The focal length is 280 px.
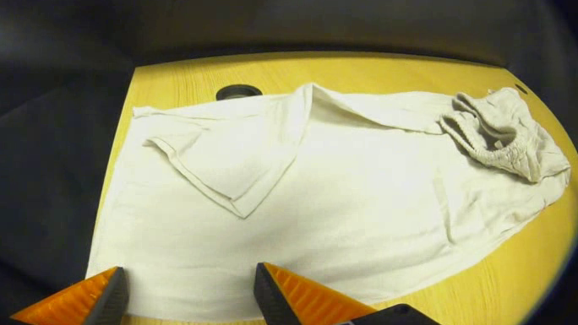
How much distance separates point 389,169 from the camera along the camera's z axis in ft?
0.733

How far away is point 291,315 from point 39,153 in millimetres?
346

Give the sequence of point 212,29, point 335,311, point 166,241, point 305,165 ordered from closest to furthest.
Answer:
point 335,311 → point 166,241 → point 305,165 → point 212,29

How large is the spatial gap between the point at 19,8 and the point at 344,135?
1.241 feet

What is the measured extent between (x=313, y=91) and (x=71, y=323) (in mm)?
231

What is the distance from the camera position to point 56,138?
249mm

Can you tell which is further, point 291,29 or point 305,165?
point 291,29

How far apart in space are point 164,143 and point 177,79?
164 millimetres

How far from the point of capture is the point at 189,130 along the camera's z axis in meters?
0.222

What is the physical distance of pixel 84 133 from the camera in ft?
0.937

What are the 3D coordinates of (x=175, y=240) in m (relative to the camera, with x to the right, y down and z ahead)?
(-0.066, 0.056, 0.149)

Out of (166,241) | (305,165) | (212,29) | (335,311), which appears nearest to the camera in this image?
(335,311)

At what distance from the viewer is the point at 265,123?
0.230 meters

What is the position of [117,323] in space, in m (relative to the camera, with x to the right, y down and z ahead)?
(-0.072, 0.093, 0.090)

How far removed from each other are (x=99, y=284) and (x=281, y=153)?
16.2 cm

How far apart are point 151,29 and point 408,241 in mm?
366

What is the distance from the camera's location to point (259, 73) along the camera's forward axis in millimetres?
345

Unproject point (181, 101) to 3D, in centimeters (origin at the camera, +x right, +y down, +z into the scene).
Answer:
(-11.9, -8.0, 28.2)

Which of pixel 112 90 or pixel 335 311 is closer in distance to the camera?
pixel 335 311

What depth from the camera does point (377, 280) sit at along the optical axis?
15.2 cm

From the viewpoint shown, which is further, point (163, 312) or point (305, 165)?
point (305, 165)

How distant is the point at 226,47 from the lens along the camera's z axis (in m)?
0.341

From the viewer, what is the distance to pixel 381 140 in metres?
0.245
